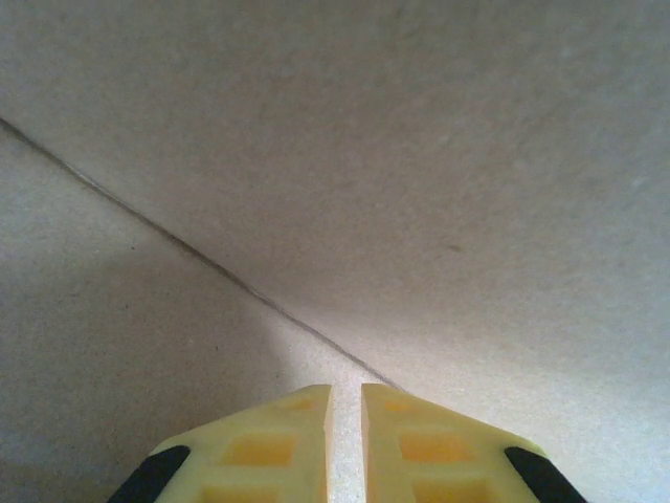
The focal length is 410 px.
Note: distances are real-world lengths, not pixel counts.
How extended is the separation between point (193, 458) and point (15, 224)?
52mm

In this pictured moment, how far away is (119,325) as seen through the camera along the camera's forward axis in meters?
0.081

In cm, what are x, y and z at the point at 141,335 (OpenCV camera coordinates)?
(-4.0, 1.7, 8.3)

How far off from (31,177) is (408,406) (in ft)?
0.275

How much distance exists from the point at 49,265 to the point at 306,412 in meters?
0.054

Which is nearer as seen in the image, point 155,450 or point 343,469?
point 155,450

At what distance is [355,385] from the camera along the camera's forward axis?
12.2 cm

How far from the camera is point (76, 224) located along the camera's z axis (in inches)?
3.17

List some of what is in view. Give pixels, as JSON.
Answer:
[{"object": "cardboard", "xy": [419, 157]}]

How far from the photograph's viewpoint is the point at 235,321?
10.0 centimetres

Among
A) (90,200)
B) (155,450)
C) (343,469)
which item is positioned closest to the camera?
(155,450)

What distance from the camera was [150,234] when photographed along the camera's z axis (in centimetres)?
9.2

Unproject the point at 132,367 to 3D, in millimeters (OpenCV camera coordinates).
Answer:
(-41, 23, 80)

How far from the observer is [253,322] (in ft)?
0.342

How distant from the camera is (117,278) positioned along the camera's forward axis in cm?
8.3

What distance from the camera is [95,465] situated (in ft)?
0.237

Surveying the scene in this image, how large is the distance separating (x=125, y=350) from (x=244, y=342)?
0.091 feet
